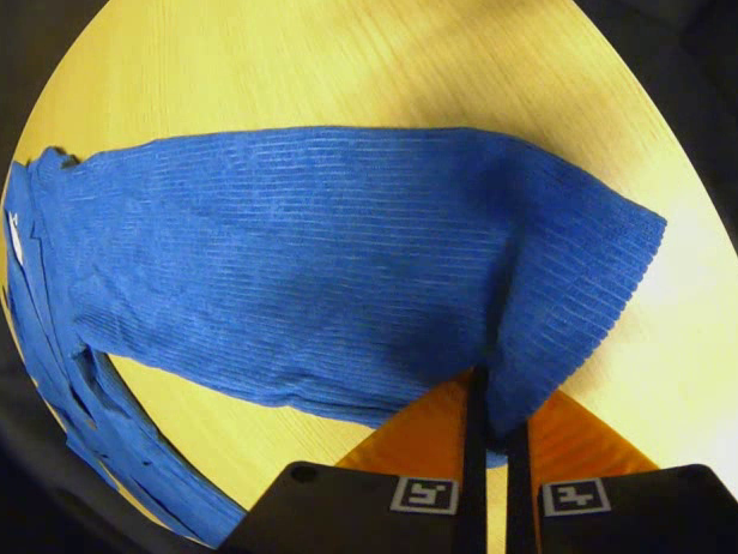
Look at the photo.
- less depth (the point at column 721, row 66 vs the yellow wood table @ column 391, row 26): The yellow wood table @ column 391, row 26
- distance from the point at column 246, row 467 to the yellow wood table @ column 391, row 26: 0.29 m
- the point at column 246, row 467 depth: 0.21 m
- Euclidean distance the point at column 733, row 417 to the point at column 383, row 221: 0.18 m
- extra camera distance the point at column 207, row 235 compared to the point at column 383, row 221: 0.03 m
